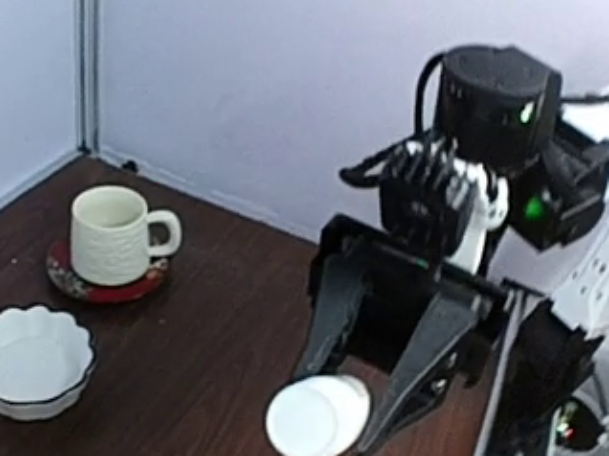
Find the real distance, not the image one, between the point at [514, 23] and the point at [232, 169]. Give it in cm. -> 48.1
Find the real distance, not the image one, between the point at [525, 10] and the point at [265, 0]. Give it in cm. -> 34.3
Find the real distance, not the image one, between the point at [428, 368] and the point at [179, 140]. Give it in cm. -> 81.1
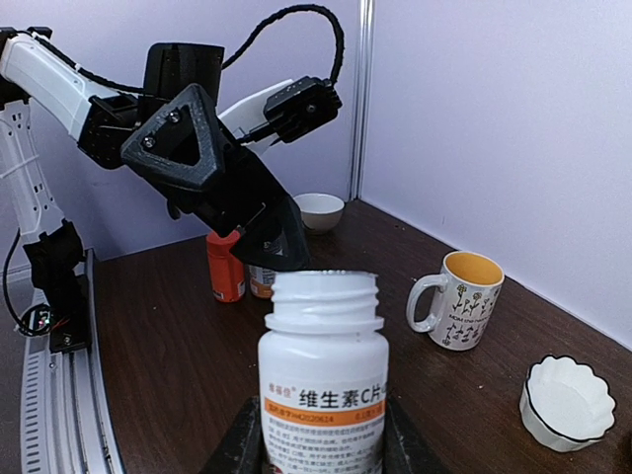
Find the real distance, not the image one, between the point at [150, 197] and the point at [297, 461]. Give it in cm. -> 72.3
Find the real distance, not the image one, between the point at [454, 286] and the point at [398, 434]. Give it in cm. -> 35.9
Find the real distance, not the image one, between the point at [469, 204] and the point at [101, 48]. Give it in cm. -> 83.2
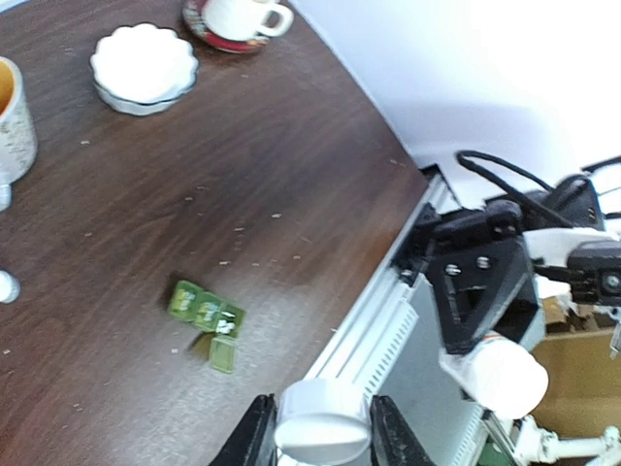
Find the real distance, not the image one, between the point at [571, 377] and the point at [338, 413]. Give it in cm. -> 284.2
Find the real distance, not the image one, between the point at [192, 311] and the point at [131, 275]. Give it in cm. -> 8.1
Find the real distance, not the image one, between the point at [403, 227] and the point at [221, 346]. Give it in cm. -> 40.7
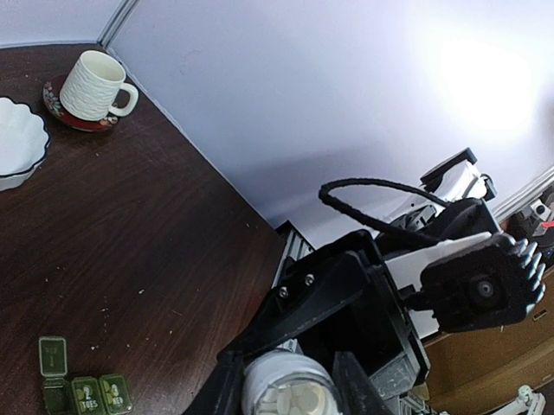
Find the real distance, not the image one, between the point at [157, 140] and the point at [444, 126]. Give it in cm. -> 61.9
Find the real distance, not the image one, between the point at [475, 205] and the point at [489, 44]. Give it in cm. -> 56.1
Find the real distance, not the image one, between the point at [504, 206] and the point at [313, 256]. Give it in cm. -> 69.6
